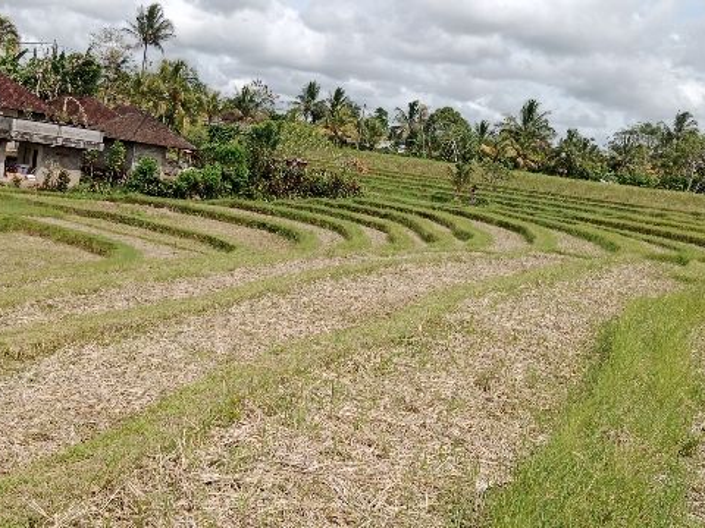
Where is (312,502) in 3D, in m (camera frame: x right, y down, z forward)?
(-0.30, 1.76, 6.28)

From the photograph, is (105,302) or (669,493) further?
(105,302)

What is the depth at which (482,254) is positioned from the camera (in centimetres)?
2301

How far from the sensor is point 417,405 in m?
8.82

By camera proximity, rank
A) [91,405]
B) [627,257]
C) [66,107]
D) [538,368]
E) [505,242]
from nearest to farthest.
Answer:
[91,405] < [538,368] < [627,257] < [505,242] < [66,107]

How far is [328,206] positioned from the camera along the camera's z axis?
39.1 m

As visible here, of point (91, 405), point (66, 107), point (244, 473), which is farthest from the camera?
point (66, 107)

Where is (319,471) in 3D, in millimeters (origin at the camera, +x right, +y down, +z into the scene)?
(-263, 1658, 6798)

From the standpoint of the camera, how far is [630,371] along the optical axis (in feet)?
34.5

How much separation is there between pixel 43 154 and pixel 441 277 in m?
25.7

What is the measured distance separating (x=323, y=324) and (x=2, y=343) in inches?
178

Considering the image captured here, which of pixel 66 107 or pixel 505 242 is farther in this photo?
pixel 66 107

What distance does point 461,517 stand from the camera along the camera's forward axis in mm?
6289

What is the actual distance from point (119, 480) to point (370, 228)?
26593mm

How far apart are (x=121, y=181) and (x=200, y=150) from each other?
670 cm

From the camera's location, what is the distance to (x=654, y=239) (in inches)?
1343

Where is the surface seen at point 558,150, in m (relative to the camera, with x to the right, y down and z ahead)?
(17.44, -9.61, 71.85)

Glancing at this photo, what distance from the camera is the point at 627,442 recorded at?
26.5 ft

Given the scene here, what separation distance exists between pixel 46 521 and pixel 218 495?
47.1 inches

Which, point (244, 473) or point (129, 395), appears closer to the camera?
point (244, 473)

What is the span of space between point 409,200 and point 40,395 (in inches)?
1458

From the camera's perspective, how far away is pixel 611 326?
1373 cm

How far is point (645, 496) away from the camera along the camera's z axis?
6675 millimetres
